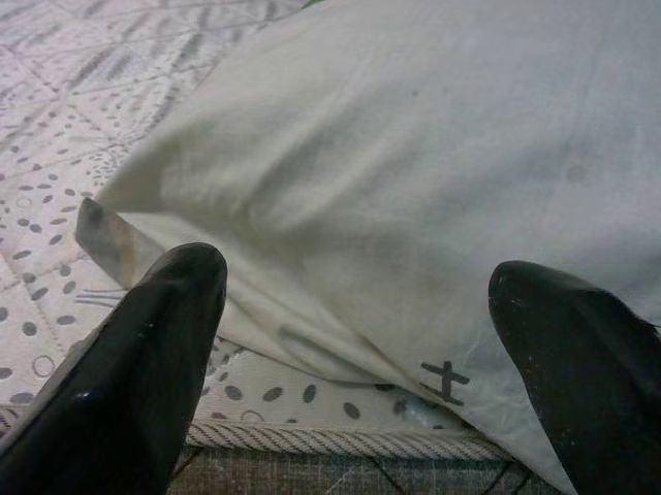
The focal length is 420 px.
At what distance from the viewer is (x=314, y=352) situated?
0.607ft

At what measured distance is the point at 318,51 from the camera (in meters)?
0.167

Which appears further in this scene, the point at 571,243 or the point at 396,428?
the point at 396,428

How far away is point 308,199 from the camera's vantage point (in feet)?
0.528

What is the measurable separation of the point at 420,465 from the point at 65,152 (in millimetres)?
310

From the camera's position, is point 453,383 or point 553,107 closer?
point 553,107

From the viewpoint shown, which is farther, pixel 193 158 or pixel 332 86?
pixel 193 158

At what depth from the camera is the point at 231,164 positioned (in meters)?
0.176

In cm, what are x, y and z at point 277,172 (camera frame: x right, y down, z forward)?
(-2.2, -2.9, 16.5)

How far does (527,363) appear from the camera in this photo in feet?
0.290

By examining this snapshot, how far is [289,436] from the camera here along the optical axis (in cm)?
17.0

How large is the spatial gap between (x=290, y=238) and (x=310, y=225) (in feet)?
0.044

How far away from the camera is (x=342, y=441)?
0.557 feet

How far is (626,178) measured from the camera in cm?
11.7

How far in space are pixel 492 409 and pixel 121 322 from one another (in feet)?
0.423

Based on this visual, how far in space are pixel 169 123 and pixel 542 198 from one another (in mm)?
157

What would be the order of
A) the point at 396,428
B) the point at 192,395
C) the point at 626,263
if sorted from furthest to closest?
the point at 396,428
the point at 626,263
the point at 192,395

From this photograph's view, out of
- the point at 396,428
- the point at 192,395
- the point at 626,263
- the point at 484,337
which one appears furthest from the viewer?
the point at 396,428

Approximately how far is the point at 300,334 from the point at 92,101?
0.312 metres

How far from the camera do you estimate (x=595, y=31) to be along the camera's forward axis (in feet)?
0.454

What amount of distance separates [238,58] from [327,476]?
0.610 feet

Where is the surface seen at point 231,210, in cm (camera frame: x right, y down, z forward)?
(-4.5, -1.6, 18.5)

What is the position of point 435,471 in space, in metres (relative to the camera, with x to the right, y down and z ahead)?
(0.041, 0.090, 0.170)
